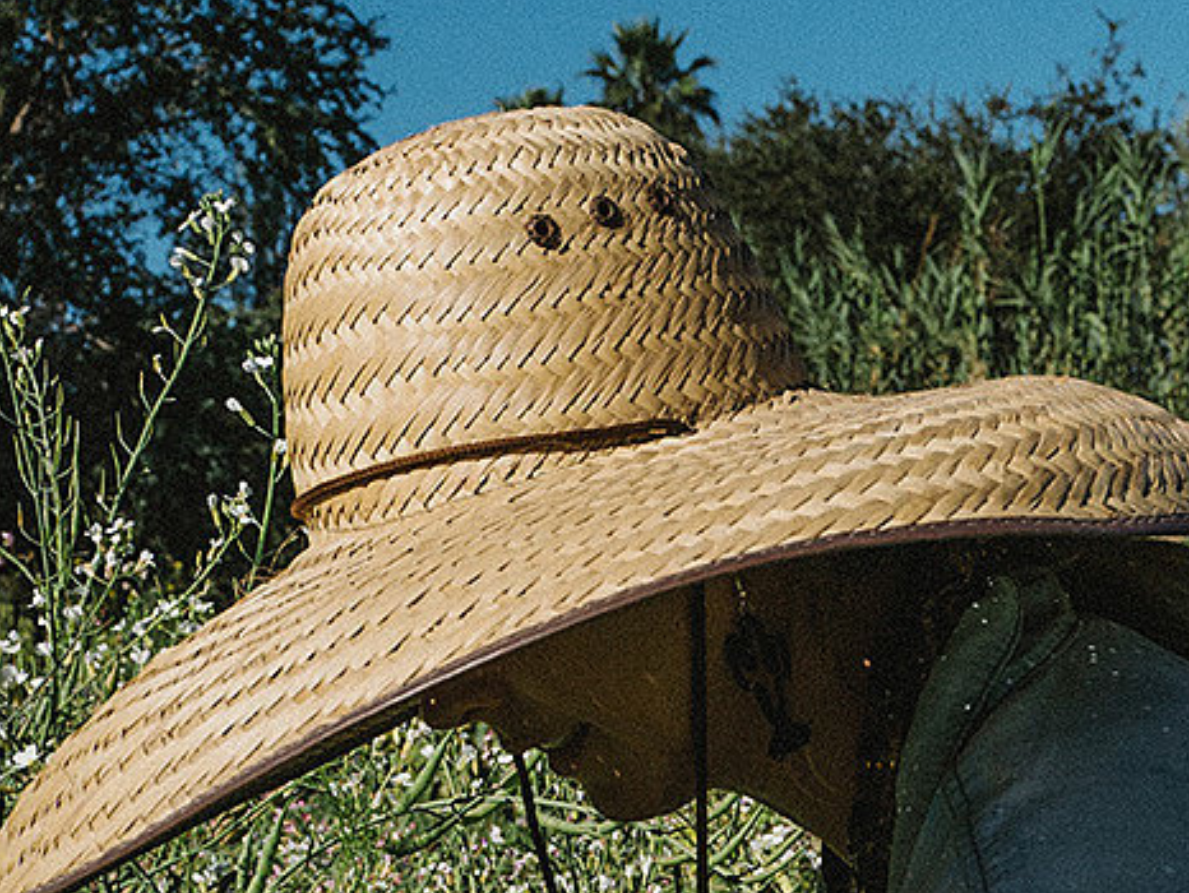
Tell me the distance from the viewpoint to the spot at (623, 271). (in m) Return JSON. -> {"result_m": 1.178}
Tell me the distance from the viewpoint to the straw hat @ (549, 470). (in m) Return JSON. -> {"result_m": 1.130}
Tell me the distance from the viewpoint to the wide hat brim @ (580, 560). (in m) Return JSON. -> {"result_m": 0.990}
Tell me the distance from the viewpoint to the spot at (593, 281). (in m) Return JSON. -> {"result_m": 1.170}
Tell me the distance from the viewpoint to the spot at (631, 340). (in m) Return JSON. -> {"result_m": 1.163}
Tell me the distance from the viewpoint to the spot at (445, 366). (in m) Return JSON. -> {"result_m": 1.167}
